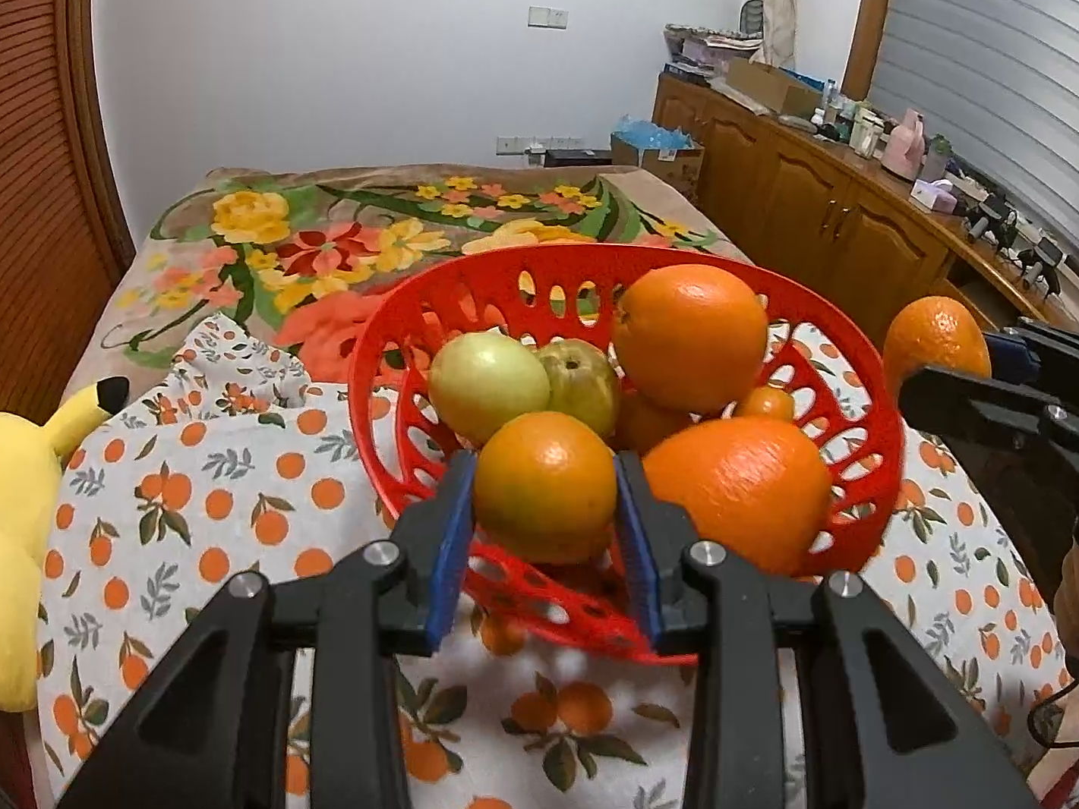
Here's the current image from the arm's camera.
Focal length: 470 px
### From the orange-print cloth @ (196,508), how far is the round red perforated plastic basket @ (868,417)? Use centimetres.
approx. 36.8 cm

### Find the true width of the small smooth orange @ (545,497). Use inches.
approx. 1.3 in

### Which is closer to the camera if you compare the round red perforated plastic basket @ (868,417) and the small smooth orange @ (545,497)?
the small smooth orange

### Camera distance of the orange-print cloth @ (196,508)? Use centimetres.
approx. 20.1 cm

